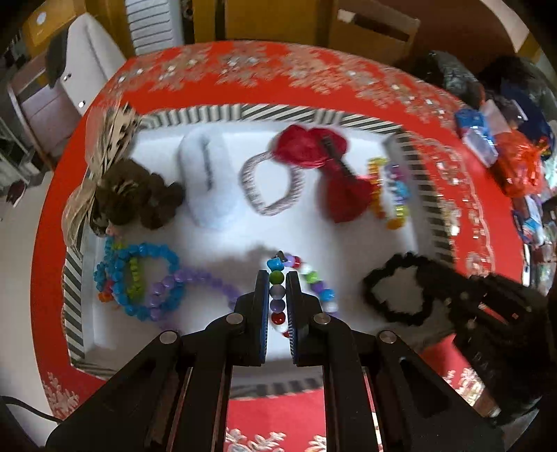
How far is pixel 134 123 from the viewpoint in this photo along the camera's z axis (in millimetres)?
149

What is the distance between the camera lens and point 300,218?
18.0cm

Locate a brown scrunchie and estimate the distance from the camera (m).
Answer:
[139,198], 0.144 m

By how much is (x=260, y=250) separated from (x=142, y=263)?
9.9cm

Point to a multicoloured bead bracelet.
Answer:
(325, 295)

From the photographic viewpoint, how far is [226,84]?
239 mm

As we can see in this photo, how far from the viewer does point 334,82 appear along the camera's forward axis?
0.899 ft

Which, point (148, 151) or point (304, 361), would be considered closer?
point (304, 361)

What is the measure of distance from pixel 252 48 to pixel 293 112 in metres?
0.253

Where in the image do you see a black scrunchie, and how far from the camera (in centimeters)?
(396, 291), 16.8 centimeters

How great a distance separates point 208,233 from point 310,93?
0.760 ft

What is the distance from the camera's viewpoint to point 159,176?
153 millimetres

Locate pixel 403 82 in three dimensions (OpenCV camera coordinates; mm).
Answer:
(286, -324, 335)

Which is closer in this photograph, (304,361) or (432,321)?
(304,361)

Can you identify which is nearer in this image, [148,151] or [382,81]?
[148,151]

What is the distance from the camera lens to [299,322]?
0.077 metres

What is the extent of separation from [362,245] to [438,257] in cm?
8.3

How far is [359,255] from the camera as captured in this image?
17.5cm

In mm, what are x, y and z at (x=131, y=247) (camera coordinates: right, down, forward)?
(-114, 16, 141)

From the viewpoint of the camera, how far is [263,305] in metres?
0.087
